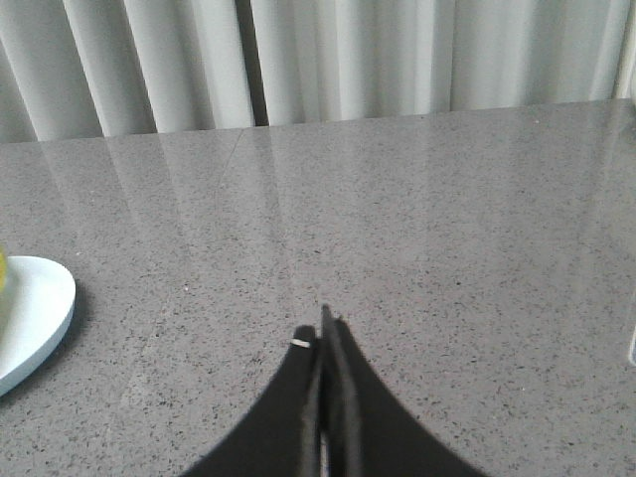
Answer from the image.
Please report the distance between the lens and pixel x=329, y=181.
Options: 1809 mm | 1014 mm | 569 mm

569 mm

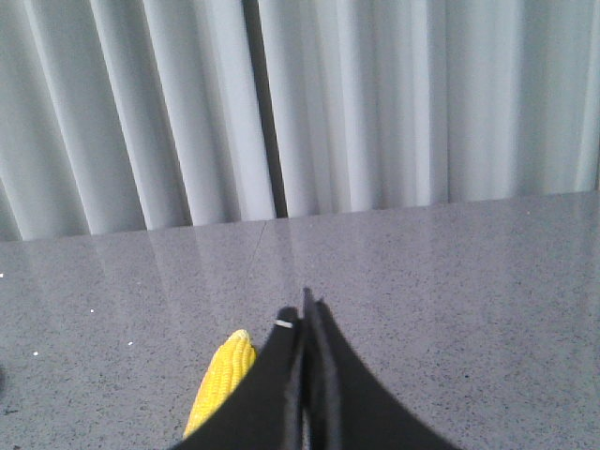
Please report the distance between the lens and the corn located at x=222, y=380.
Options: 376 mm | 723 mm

376 mm

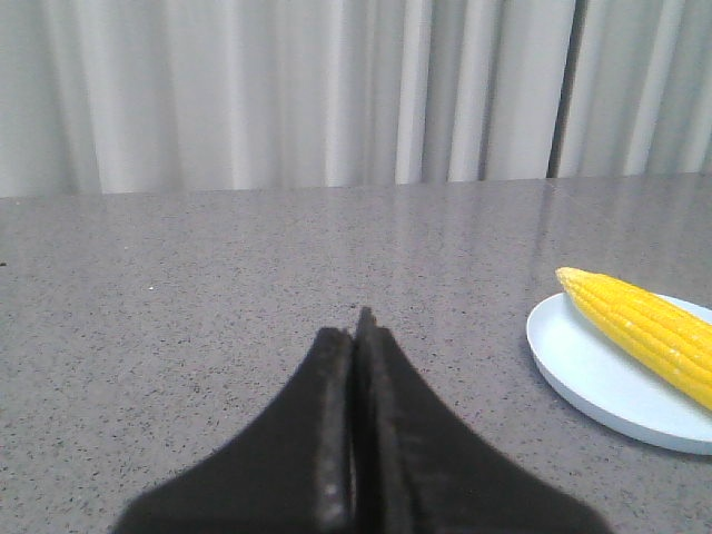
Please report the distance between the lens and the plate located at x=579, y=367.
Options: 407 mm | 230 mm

407 mm

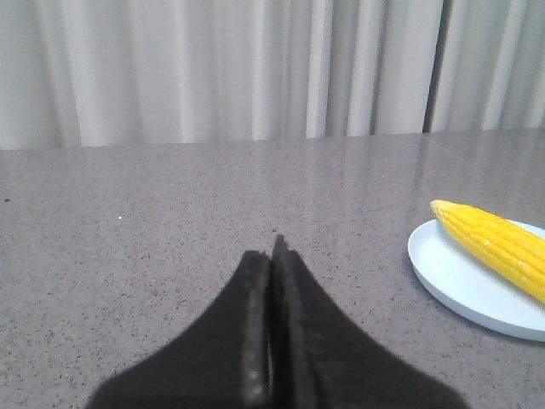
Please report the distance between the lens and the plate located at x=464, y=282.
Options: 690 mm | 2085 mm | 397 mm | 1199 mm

397 mm

